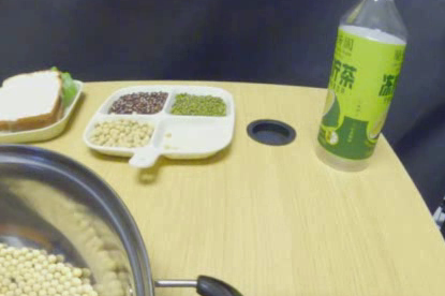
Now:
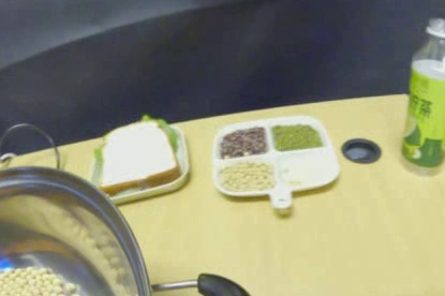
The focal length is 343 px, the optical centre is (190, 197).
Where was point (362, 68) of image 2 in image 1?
[312, 62]
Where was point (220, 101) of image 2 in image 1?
[148, 70]
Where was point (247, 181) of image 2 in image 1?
[118, 138]
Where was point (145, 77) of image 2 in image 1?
[75, 37]
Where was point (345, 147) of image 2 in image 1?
[254, 126]
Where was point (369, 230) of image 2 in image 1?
[243, 213]
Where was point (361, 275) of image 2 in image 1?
[212, 265]
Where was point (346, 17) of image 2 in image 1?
[303, 4]
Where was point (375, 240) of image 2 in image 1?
[247, 227]
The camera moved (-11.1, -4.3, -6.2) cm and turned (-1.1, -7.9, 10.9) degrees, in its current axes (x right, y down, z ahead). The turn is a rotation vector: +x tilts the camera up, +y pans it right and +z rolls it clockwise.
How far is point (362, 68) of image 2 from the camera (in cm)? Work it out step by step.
In image 1: (312, 62)
Lens distortion: too large to triangulate
Depth by eye: about 60.4 cm
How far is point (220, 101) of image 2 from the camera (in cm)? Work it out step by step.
In image 1: (148, 70)
Lens distortion: too large to triangulate
Depth by eye: about 68.4 cm
